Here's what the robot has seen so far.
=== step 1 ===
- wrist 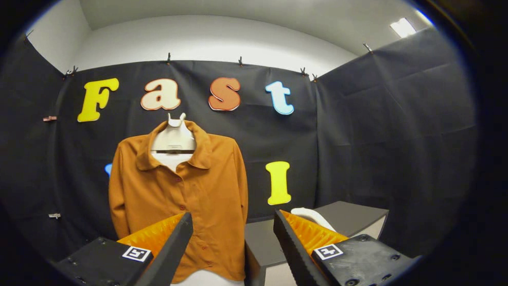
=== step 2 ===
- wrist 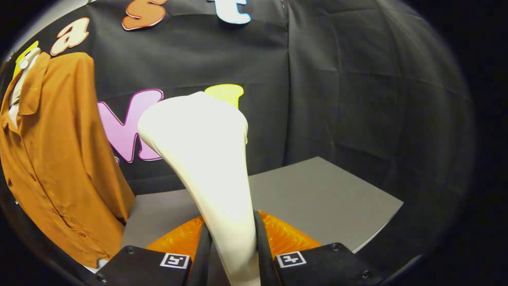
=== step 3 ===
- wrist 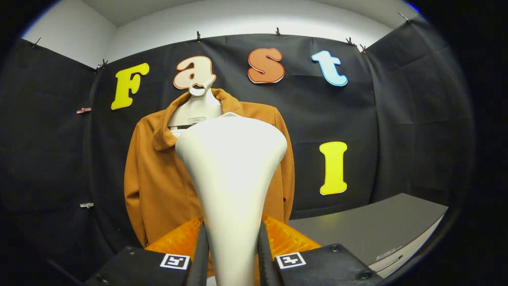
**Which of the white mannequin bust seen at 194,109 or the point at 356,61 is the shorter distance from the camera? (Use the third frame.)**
The white mannequin bust seen at 194,109 is in front.

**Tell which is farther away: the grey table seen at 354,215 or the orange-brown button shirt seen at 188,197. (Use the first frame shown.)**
That's the grey table.

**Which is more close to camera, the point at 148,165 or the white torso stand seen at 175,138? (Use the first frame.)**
Closer: the point at 148,165

